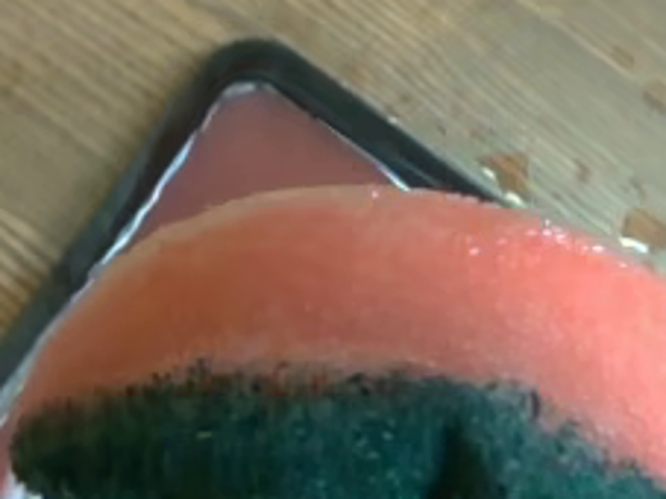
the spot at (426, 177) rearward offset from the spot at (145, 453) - 0.34 m
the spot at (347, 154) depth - 0.40 m
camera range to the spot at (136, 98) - 0.40 m
